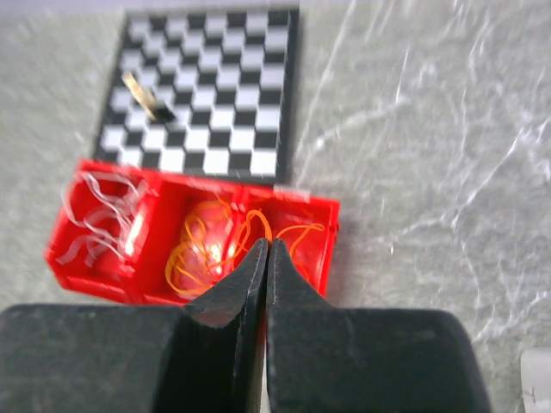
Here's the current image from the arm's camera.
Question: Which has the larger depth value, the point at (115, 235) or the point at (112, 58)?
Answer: The point at (112, 58).

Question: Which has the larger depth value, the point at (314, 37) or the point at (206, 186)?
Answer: The point at (314, 37).

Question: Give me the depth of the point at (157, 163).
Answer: 51.3 centimeters.

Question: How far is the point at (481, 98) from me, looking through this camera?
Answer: 48.9 centimeters.

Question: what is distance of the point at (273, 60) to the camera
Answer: 53.4 centimeters.

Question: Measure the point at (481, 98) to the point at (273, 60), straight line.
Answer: 31.7 centimeters.

